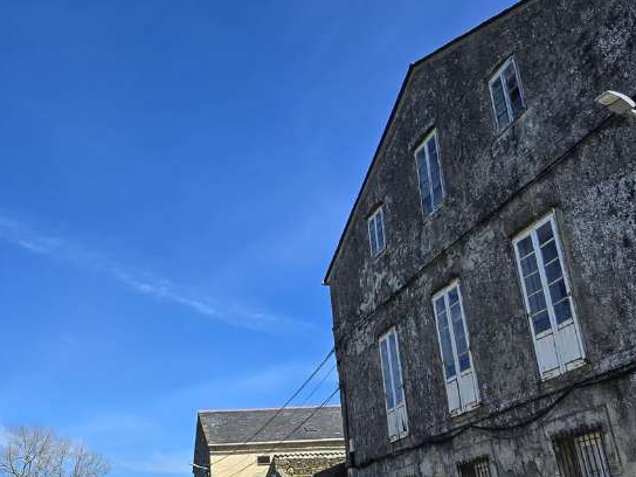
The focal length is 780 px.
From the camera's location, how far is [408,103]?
17.0 m

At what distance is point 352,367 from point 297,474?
841 cm

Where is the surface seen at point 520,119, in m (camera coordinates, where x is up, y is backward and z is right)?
(1.93, -12.44, 3.28)

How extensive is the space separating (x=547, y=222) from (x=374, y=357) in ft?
25.5

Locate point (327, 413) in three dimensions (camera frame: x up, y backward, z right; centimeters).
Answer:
(-1140, -5239, 73)

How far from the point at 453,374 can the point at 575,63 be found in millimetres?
6281

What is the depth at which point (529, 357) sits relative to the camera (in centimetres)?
1233

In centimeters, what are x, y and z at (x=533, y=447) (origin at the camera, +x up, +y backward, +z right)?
(-314, -1212, 330)

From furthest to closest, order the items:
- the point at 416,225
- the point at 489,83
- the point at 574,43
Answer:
the point at 416,225 → the point at 489,83 → the point at 574,43

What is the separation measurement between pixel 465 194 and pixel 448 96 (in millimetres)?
2208

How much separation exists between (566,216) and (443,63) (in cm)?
535

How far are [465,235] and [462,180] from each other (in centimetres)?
105

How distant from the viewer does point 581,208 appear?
10985 millimetres

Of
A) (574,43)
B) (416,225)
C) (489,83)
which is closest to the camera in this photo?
(574,43)

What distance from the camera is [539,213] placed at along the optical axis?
1187 centimetres

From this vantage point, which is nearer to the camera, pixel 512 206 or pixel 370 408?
pixel 512 206

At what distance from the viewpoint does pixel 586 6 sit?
1126cm

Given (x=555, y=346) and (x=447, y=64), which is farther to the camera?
(x=447, y=64)

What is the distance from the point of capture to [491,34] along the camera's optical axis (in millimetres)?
13691

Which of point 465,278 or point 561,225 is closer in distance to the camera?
point 561,225

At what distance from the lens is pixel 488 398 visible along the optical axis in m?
13.4

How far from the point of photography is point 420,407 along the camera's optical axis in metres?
16.0

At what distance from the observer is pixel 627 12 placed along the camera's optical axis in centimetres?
1039
